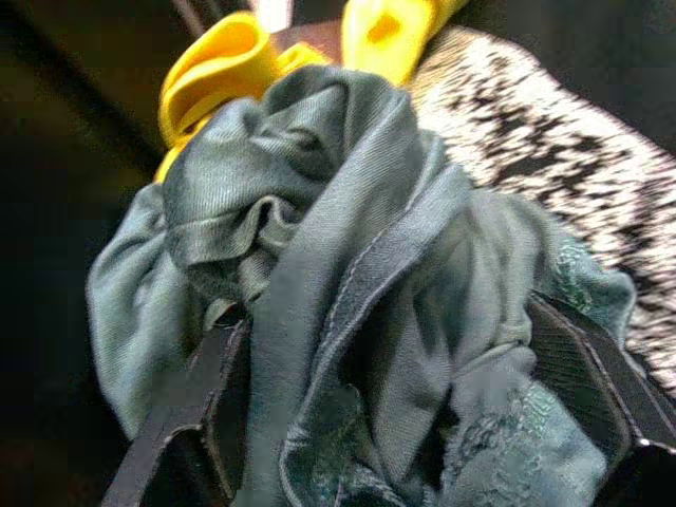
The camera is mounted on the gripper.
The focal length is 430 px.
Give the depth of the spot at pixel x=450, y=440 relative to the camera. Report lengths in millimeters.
About 86 mm
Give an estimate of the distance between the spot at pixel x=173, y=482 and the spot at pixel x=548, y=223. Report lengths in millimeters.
About 99 mm
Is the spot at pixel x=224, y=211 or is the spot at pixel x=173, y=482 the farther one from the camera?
The spot at pixel x=224, y=211
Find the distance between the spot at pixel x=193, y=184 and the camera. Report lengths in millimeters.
About 92 mm
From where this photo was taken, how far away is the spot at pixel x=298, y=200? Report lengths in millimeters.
About 100 mm
